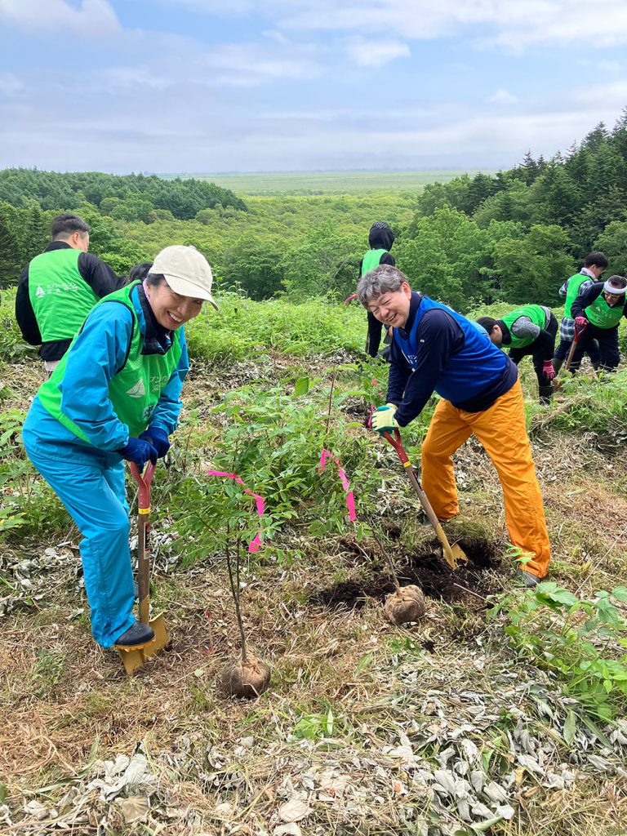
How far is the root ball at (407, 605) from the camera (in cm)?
293.2
